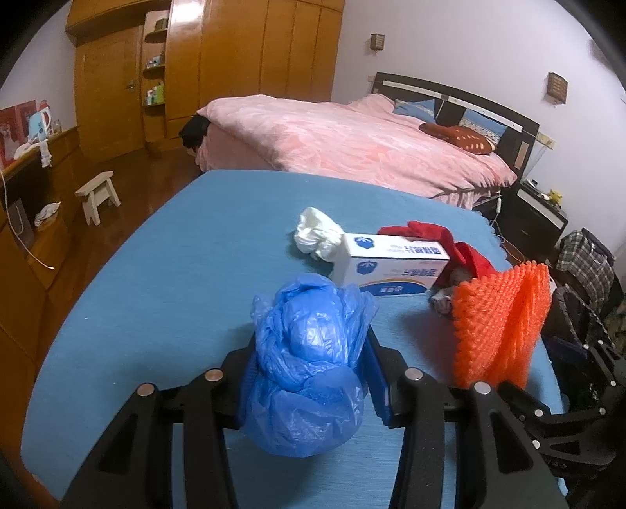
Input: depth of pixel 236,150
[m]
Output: approximately 0.839 m
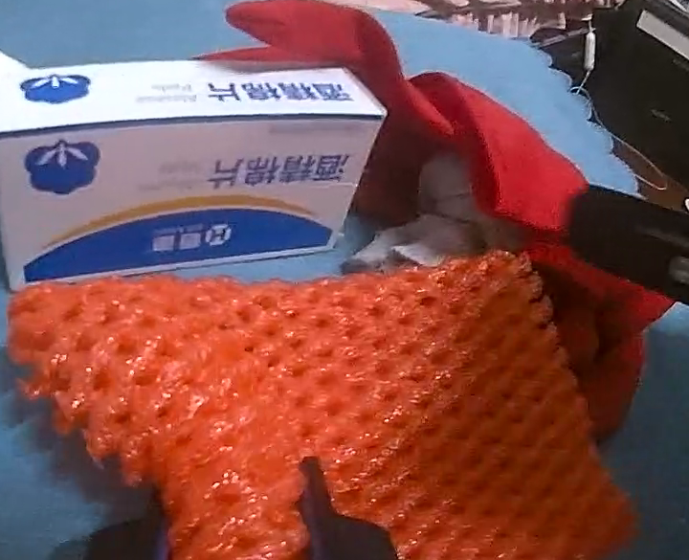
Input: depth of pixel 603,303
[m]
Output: approximately 0.164 m
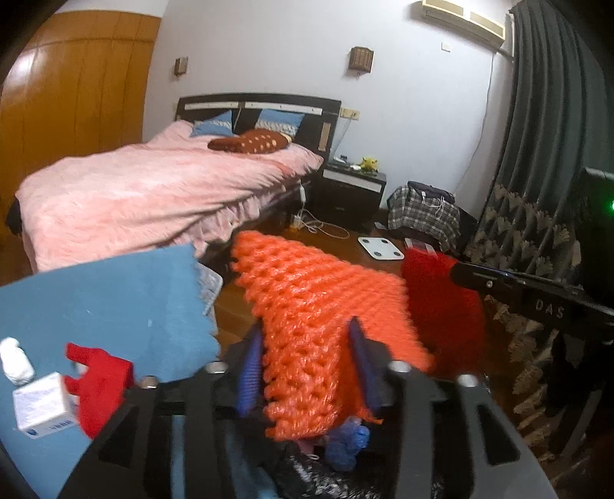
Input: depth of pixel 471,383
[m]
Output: approximately 0.063 m
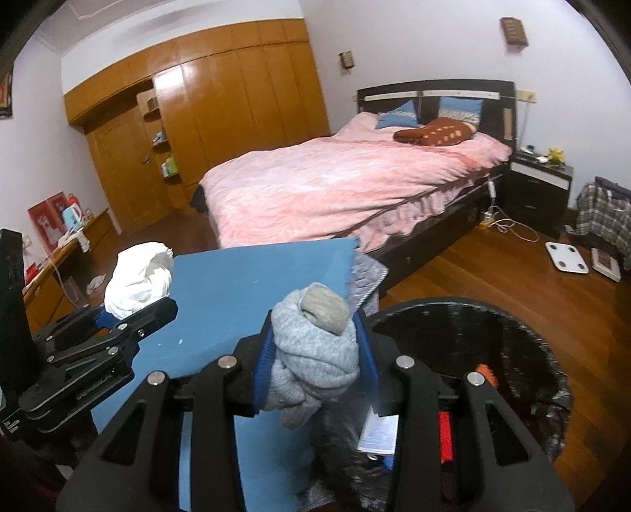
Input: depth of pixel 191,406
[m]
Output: approximately 0.062 m
